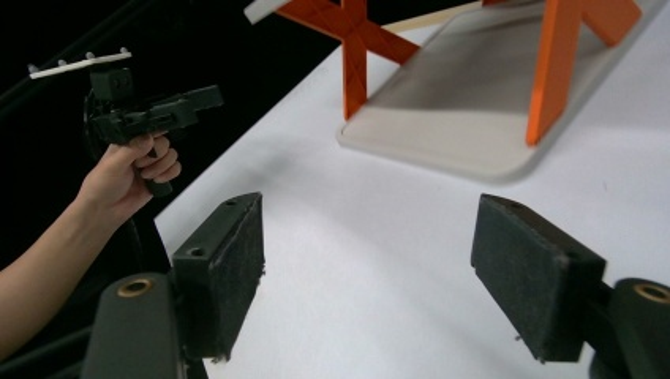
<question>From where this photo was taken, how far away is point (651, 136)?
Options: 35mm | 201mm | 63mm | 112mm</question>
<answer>201mm</answer>
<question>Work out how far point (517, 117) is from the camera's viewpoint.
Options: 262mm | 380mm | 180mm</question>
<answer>262mm</answer>
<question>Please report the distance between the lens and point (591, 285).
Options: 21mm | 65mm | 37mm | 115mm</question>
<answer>65mm</answer>
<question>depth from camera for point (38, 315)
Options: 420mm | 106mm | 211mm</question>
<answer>420mm</answer>
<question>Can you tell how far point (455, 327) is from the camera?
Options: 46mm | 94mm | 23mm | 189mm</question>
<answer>189mm</answer>
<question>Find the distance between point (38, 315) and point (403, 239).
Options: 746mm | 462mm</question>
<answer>462mm</answer>
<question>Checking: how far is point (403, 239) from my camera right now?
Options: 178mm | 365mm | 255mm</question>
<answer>255mm</answer>
